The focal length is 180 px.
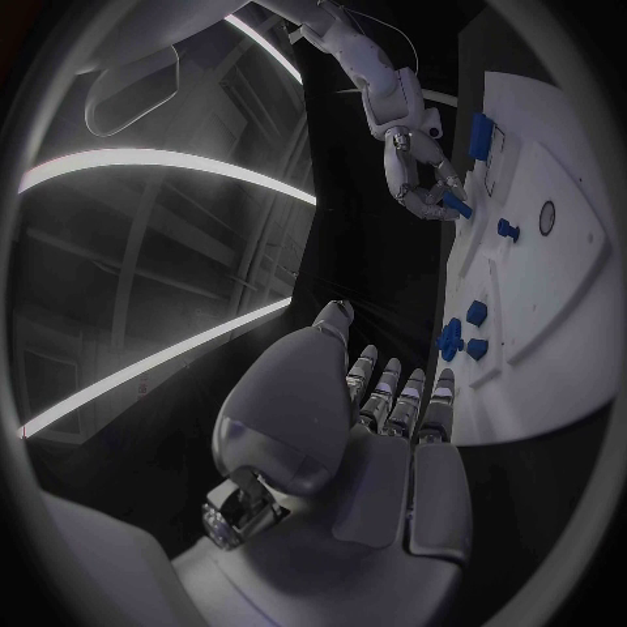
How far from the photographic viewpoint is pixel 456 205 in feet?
0.578

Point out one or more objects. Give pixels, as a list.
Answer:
- board (547, 340)

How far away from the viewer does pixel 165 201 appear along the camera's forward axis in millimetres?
1404
